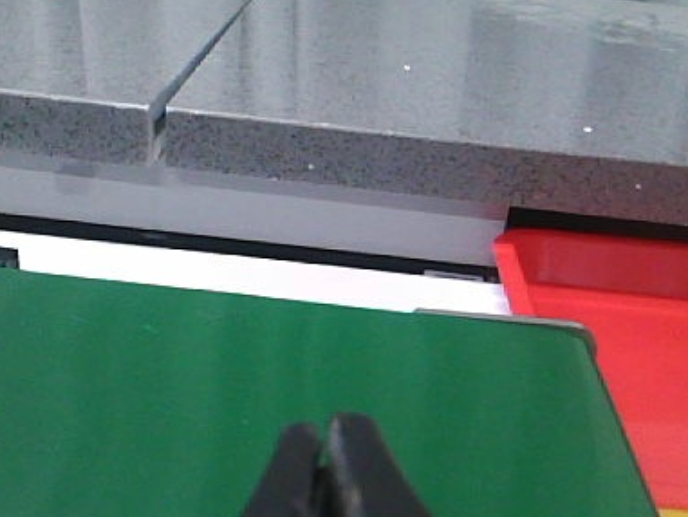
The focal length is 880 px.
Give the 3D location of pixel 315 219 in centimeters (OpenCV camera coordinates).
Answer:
(-1.8, -2.5, 56.3)

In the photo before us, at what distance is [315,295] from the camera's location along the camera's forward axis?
1.745 feet

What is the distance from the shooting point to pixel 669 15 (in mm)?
1016

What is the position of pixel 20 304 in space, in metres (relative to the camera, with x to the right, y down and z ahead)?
(-0.132, 0.019, 0.361)

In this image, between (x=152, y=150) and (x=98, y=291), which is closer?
(x=98, y=291)

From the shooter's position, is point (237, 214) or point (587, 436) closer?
point (587, 436)

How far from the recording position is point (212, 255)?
0.564 metres

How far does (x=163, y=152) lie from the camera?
1.762 ft

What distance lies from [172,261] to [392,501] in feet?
1.569

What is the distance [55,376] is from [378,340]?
0.413ft

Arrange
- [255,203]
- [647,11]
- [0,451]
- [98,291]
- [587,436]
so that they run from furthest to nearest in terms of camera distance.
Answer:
[647,11] > [255,203] > [98,291] > [587,436] > [0,451]

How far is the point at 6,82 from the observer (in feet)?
1.779

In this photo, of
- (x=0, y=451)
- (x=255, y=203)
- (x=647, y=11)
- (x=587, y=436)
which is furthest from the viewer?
(x=647, y=11)

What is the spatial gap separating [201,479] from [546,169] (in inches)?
12.58

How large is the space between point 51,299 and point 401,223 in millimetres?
252

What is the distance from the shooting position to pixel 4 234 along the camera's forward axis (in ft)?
1.866

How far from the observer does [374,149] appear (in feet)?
1.727

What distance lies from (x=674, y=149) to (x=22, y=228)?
1.362ft

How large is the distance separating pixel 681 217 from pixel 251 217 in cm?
26.2

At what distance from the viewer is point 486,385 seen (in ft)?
1.114

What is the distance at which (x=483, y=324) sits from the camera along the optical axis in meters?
0.380

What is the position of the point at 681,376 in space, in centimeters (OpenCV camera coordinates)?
(18.2, 6.4, 48.4)
